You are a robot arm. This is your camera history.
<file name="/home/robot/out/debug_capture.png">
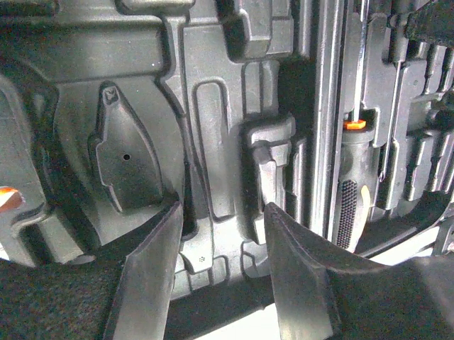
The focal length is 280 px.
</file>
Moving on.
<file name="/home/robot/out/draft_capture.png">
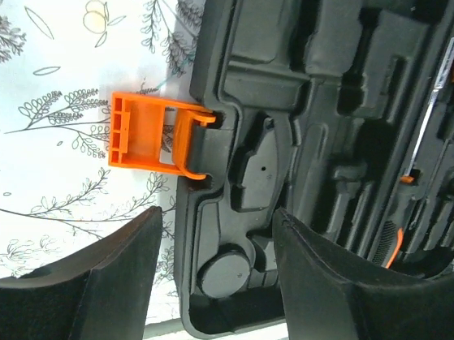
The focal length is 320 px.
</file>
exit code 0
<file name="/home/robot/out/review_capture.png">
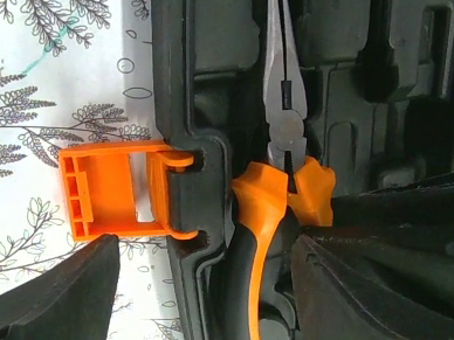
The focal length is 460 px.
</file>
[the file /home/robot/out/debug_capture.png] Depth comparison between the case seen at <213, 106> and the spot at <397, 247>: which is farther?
The spot at <397, 247>.
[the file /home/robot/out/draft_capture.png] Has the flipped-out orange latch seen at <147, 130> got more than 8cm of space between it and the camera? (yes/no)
Yes.
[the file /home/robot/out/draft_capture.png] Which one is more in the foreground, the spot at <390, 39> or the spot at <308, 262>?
The spot at <308, 262>.
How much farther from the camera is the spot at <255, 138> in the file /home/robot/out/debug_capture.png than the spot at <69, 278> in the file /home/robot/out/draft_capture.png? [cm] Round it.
8cm.
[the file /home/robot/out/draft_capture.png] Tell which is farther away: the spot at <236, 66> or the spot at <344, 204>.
The spot at <344, 204>.
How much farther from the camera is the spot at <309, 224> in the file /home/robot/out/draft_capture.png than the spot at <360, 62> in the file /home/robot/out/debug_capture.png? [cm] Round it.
8cm.
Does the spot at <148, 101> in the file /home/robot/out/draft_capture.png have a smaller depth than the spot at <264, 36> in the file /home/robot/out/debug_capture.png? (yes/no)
No.
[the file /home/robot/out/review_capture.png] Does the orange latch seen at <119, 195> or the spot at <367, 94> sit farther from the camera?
The spot at <367, 94>.
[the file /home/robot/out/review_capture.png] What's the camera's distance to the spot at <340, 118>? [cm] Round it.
22cm.
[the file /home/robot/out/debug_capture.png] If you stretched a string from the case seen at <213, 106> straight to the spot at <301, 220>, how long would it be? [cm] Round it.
8cm.
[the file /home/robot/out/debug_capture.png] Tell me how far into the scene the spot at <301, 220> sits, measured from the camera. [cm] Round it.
17cm.
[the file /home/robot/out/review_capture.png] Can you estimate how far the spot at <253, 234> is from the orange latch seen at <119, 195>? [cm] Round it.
5cm.
